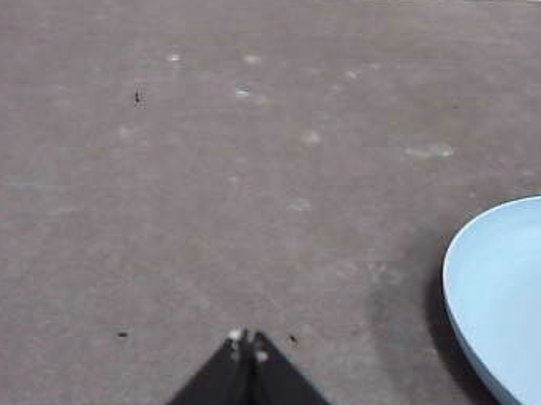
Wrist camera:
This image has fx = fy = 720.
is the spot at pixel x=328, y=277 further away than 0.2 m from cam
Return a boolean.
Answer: True
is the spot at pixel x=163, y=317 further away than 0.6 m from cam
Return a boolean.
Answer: False
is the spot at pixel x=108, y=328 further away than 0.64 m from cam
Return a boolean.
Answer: False
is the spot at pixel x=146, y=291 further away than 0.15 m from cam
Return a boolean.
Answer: True
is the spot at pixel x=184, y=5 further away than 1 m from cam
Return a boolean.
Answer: False
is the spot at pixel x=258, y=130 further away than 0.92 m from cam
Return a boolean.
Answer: False
